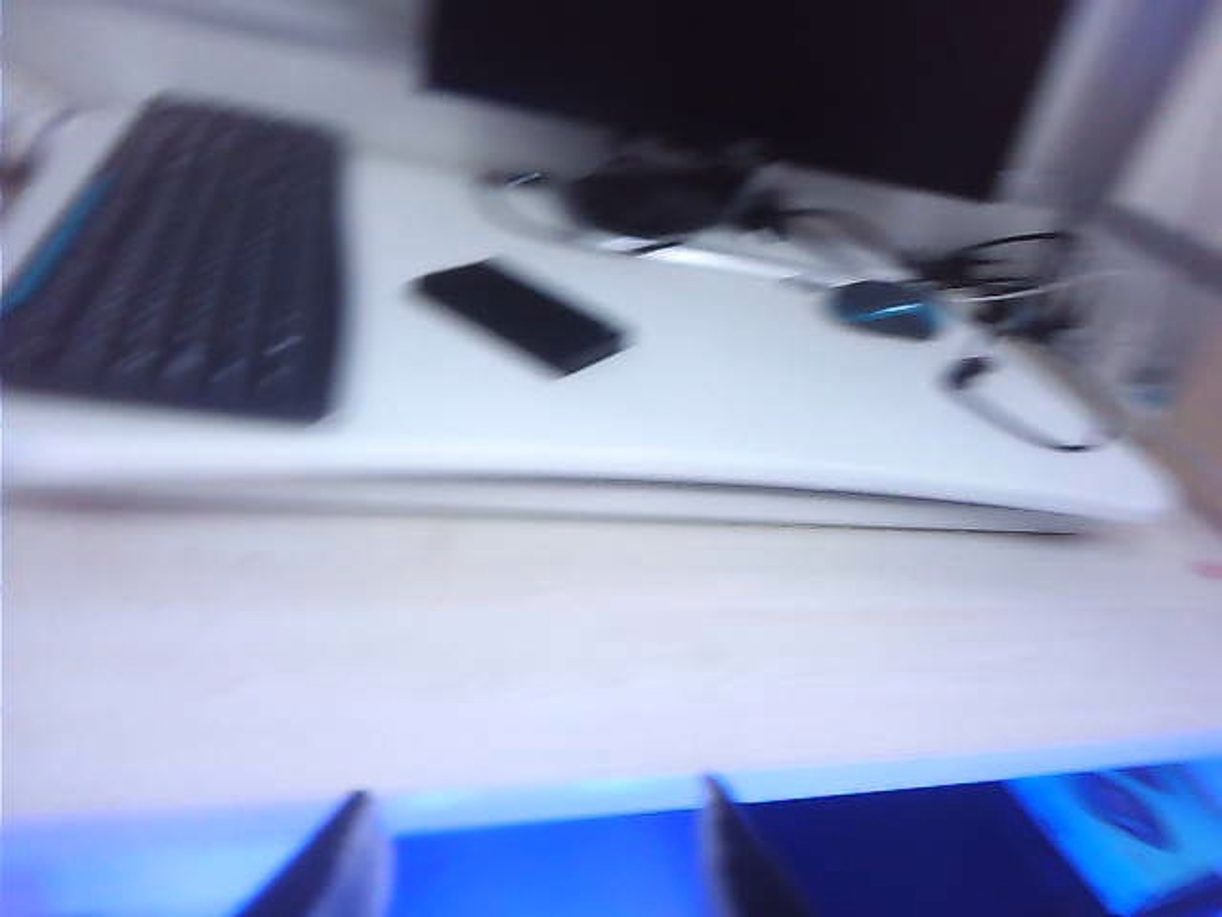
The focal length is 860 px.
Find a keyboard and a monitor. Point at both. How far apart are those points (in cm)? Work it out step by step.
Keyboard: pixel (180, 287), depth ≈ 42.6 cm
Monitor: pixel (888, 90), depth ≈ 74.5 cm
Difference in the image plane ≈ 49.9 cm
Depth difference = 74.5 − 42.6 = 31.9 cm
Straight-line distance = √(difference in the image plane² + depth difference²) = √(49.9² + 31.9²) = 59.2 cm
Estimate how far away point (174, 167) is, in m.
0.544
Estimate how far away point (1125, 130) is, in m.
0.941
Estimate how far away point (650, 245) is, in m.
0.730
